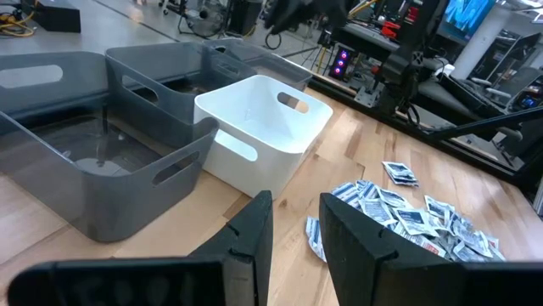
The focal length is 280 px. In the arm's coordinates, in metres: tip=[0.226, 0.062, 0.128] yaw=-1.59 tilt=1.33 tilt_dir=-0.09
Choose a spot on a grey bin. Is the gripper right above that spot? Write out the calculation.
Grey bin: pixel (100, 154)
Spot straight below the gripper: below the picture
Offset right in the picture ≈ -0.181 m
Offset up in the picture ≈ 0.195 m
Picture right, in the arm's axes = (cos(yaw), sin(yaw)) = (cos(-1.59), sin(-1.59)) = (-0.019, -1.000)
Picture up, in the arm's axes = (-sin(yaw), cos(yaw)) = (1.000, -0.019)
Move = offset right × picture right + offset up × picture up = -0.181 × (-0.019, -1.000) + 0.195 × (1.000, -0.019) = (0.198, 0.177) m
Goal = tip + move = (0.226, 0.062) + (0.198, 0.177) = (0.424, 0.239) m
Length of the move = √(0.198² + 0.177²) = 0.266 m
Lined up (within 0.02 m)? 0.266 ≥ 0.02, so no
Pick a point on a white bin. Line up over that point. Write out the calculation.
White bin: pixel (268, 133)
Spot straight below the gripper: below the picture
Offset right in the picture ≈ 0.029 m
Offset up in the picture ≈ 0.335 m
Picture right, in the arm's axes = (cos(yaw), sin(yaw)) = (cos(-1.59), sin(-1.59)) = (-0.019, -1.000)
Picture up, in the arm's axes = (-sin(yaw), cos(yaw)) = (1.000, -0.019)
Move = offset right × picture right + offset up × picture up = 0.029 × (-0.019, -1.000) + 0.335 × (1.000, -0.019) = (0.334, -0.035) m
Goal = tip + move = (0.226, 0.062) + (0.334, -0.035) = (0.560, 0.027) m
Length of the move = √(0.334² + (-0.035)²) = 0.336 m
Already lined up (within 0.02 m)? 0.336 ≥ 0.02, so no
